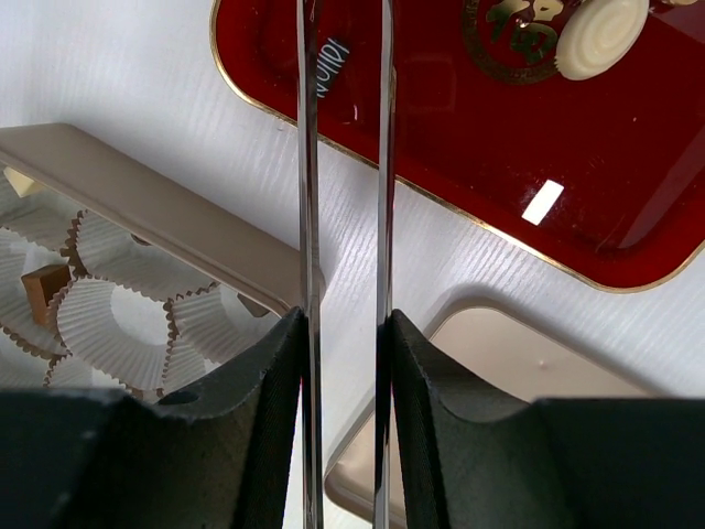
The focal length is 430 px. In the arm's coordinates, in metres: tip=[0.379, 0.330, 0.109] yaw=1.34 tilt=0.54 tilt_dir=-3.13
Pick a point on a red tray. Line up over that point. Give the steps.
Red tray: at (492, 126)
Going straight down, the gripper lands at: (373, 241)
Offset right in the image ≈ 0.056 m
Offset up in the image ≈ 0.060 m
Image right, in the arm's axes = (cos(yaw), sin(yaw)) = (cos(1.34), sin(1.34)) = (0.229, 0.973)
Image up, in the arm's axes = (-sin(yaw), cos(yaw)) = (-0.973, 0.229)
Move = offset right · image right + offset up · image up = 0.056 · (0.229, 0.973) + 0.060 · (-0.973, 0.229) = (-0.046, 0.068) m
Target = tip + move = (0.379, 0.330) + (-0.046, 0.068) = (0.333, 0.398) m
Distance to move = √((-0.046)² + 0.068²) = 0.082 m
Lined up to begin with (within 0.02 m)? 0.082 ≥ 0.02, so no
